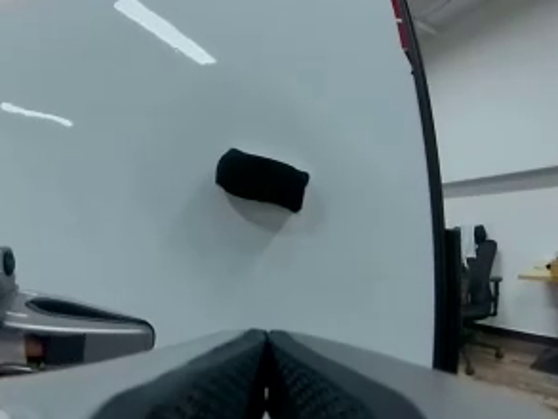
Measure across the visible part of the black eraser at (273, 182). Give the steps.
Physical size ≈ 11.7 cm
Opposite edges: (215, 168), (306, 191)
Size in the image = √((306 − 215)² + (191 − 168)²) = 94 px
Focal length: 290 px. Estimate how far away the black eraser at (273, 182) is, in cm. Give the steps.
Distance = focal length × physical size / size in the image = 290 × 11.7 / 94 = 36.1 cm
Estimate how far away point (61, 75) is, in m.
0.425
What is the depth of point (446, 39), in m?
2.497
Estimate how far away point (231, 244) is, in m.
0.385
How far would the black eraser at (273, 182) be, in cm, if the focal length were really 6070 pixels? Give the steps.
Distance = focal length × physical size / size in the image = 6070 × 11.7 / 94 = 755.5 cm
